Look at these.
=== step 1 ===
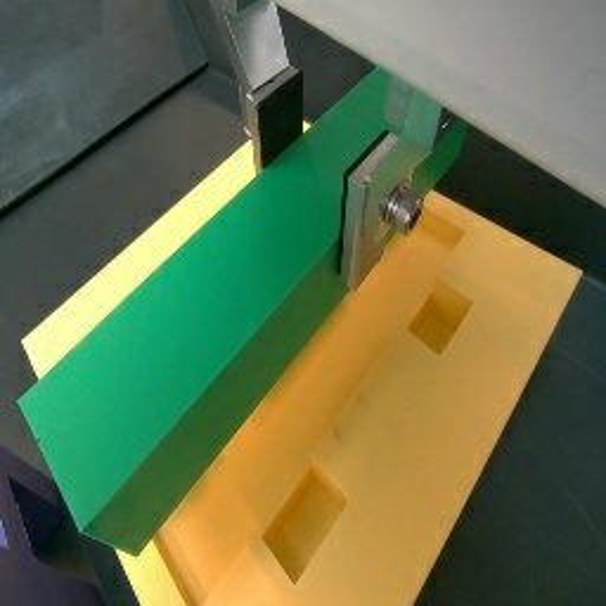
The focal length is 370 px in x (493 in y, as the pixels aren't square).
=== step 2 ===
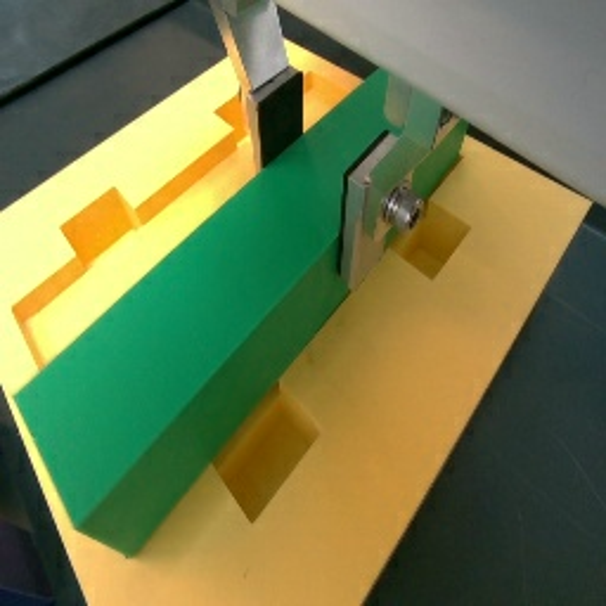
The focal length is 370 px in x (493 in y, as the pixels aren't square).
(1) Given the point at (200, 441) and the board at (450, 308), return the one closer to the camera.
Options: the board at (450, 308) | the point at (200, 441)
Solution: the point at (200, 441)
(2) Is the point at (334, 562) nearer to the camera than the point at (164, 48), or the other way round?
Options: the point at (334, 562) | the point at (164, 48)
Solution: the point at (334, 562)
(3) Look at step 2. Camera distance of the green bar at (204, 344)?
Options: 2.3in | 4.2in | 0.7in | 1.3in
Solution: 4.2in
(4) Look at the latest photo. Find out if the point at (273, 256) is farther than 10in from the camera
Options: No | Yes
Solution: No
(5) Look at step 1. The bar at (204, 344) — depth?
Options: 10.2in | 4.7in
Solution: 4.7in
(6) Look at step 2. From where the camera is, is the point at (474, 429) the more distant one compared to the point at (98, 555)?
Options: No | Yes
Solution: Yes
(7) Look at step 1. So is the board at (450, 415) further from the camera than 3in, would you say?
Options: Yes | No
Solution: Yes
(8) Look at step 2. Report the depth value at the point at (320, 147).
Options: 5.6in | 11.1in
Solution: 5.6in
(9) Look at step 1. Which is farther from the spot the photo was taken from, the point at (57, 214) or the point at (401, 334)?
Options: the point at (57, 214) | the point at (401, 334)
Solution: the point at (57, 214)
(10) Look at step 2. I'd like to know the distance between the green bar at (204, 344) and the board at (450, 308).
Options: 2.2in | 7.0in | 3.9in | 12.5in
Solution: 3.9in
